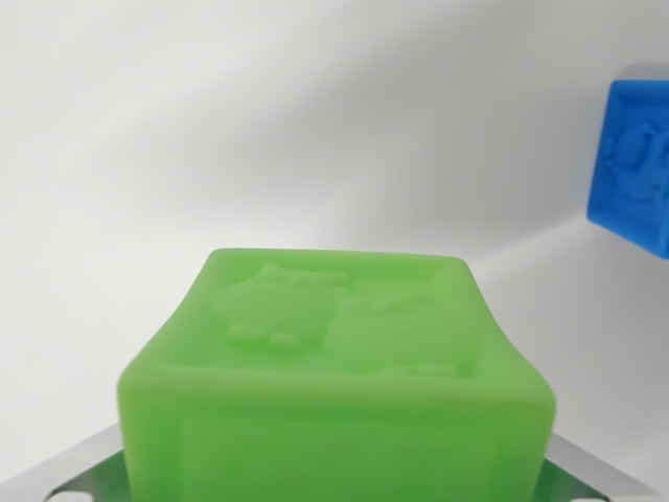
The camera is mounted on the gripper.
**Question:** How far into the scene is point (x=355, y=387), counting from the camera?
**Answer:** 6.9 centimetres

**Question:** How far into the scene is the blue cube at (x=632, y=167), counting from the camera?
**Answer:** 18.5 centimetres

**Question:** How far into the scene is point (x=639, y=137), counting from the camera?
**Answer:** 18.3 centimetres

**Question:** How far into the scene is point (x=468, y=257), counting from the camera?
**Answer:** 21.6 centimetres

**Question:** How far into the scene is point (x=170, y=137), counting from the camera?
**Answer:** 20.2 centimetres

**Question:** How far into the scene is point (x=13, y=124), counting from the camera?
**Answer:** 20.1 centimetres

